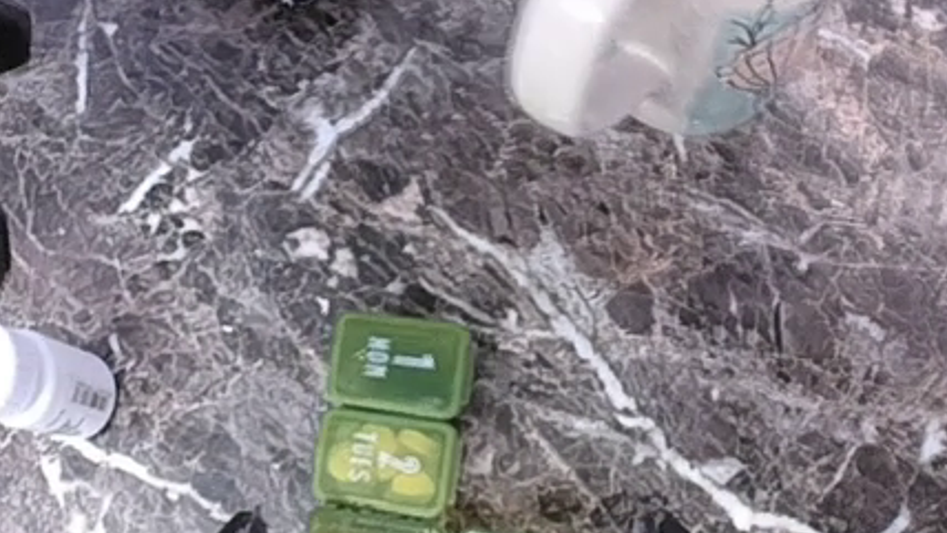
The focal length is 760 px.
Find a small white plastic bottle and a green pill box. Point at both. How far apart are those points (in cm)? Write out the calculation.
Small white plastic bottle: pixel (18, 379), depth ≈ 19.3 cm
Green pill box: pixel (392, 363), depth ≈ 21.4 cm
Gap in the image plane ≈ 11.1 cm
Depth gap = 21.4 − 19.3 = 2.1 cm
Total distance = √(gap in the image plane² + depth gap²) = √(11.1² + 2.1²) = 11.3 cm
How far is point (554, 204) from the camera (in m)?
0.253
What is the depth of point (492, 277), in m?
0.246
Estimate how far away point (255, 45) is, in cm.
29.5
